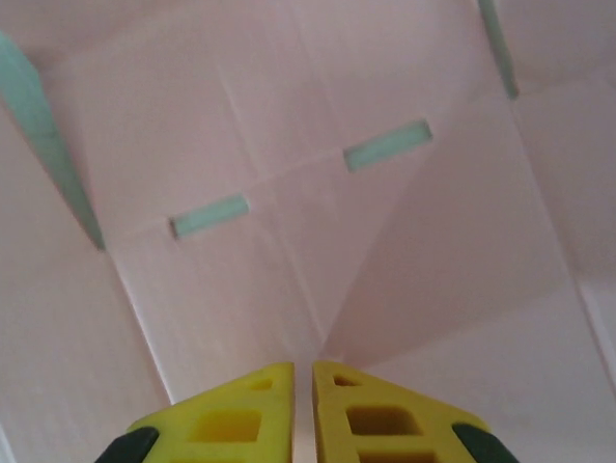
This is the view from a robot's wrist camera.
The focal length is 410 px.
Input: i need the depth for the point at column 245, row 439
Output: 71 mm, roughly.
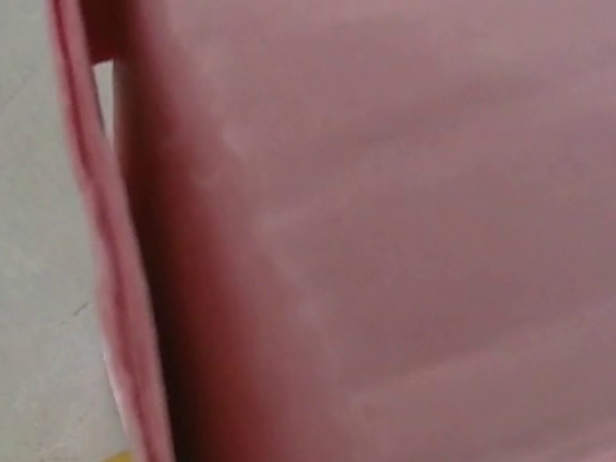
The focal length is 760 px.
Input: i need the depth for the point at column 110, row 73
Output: 137 mm, roughly.
